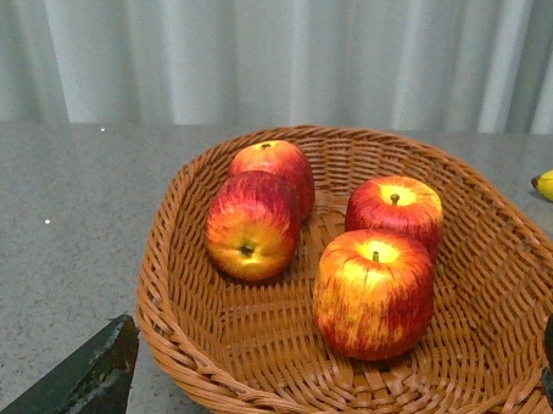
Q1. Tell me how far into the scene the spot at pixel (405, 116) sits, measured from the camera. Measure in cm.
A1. Approximately 66.1 cm.

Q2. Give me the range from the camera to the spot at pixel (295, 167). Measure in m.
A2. It's about 0.371 m away.

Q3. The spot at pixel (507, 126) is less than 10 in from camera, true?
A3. no

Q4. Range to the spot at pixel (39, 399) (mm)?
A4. Its depth is about 73 mm.

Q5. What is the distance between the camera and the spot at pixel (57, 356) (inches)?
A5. Depth: 11.6 in.

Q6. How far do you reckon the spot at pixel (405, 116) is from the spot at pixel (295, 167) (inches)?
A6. That's roughly 13.5 in.

